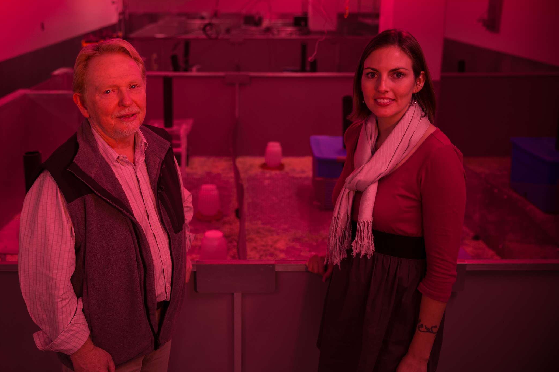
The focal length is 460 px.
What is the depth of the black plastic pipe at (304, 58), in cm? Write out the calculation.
Opposite edges: (303, 42), (303, 72)
Real size ≈ 30.0 cm
Size in the image = 72 - 42 = 30 px
Depth = focal length × real size / size in the image = 460 × 30.0 / 30 = 460.0 cm
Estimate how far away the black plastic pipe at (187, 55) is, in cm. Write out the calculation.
Opposite edges: (186, 39), (186, 71)
Real size ≈ 34.1 cm
Size in the image = 71 - 39 = 32 px
Depth = focal length × real size / size in the image = 460 × 34.1 / 32 = 490.2 cm
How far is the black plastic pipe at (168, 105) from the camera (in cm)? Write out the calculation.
Opposite edges: (168, 76), (168, 127)
Real size ≈ 33.4 cm
Size in the image = 127 - 76 = 51 px
Depth = focal length × real size / size in the image = 460 × 33.4 / 51 = 301.3 cm
